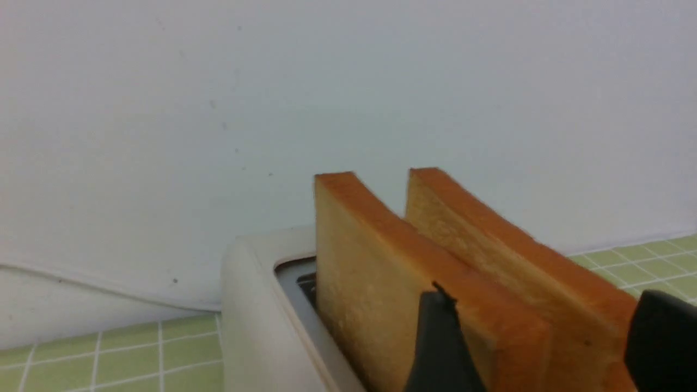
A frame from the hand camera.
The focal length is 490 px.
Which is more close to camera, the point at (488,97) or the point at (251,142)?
the point at (251,142)

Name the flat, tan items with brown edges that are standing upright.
Slices of bread

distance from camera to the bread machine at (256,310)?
22.1 cm

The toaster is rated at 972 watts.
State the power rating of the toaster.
The toaster is rated at 972 watts.

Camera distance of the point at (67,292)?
39.6 cm

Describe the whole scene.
Two slices of bread with brown crusts stick up out of a white toaster. The toaster sits on a green tiled surface in front of a plain white wall. Dark gripper fingers reach in from the bottom of the view.

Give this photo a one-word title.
Toast

